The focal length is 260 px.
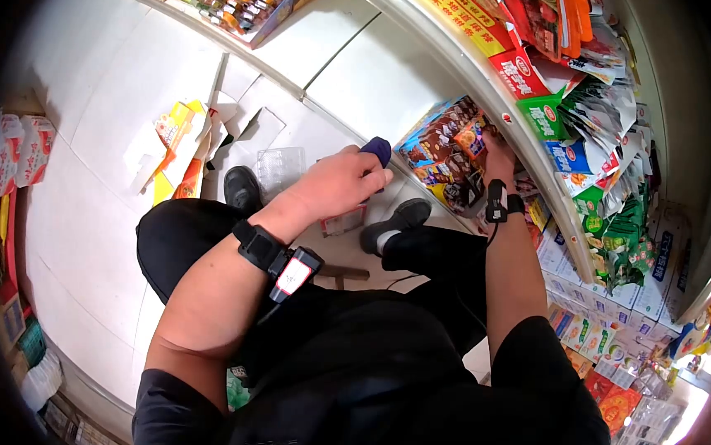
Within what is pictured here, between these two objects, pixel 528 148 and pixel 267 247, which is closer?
pixel 267 247

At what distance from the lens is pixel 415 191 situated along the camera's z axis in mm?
871

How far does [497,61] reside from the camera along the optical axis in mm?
219

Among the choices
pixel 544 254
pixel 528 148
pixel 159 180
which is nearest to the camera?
pixel 528 148

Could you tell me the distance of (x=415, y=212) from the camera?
0.823 metres

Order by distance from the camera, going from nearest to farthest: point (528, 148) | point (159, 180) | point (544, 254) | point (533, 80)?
point (533, 80) < point (528, 148) < point (159, 180) < point (544, 254)

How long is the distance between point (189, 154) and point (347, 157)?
1.806 feet

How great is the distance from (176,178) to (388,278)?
2.502 feet

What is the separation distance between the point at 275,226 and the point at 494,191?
340 millimetres

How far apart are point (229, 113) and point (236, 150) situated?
115mm

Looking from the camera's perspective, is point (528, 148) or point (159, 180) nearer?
point (528, 148)

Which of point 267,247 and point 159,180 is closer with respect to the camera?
point 267,247

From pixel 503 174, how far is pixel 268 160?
61.8 cm

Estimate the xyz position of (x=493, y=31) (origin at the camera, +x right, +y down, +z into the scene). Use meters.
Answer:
(0.144, -0.204, 0.183)

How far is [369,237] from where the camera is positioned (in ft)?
2.700

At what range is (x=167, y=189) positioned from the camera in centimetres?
57.3

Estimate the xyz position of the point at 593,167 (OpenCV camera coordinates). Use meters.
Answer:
(0.312, -0.071, 0.219)

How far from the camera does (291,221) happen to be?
0.268 m

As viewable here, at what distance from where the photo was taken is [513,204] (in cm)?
38.1

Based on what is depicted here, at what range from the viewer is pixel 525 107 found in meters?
0.246

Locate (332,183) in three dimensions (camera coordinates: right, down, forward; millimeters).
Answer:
(-26, -44, 281)

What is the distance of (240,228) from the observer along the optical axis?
10.01 inches

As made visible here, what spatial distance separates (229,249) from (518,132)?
0.392 meters
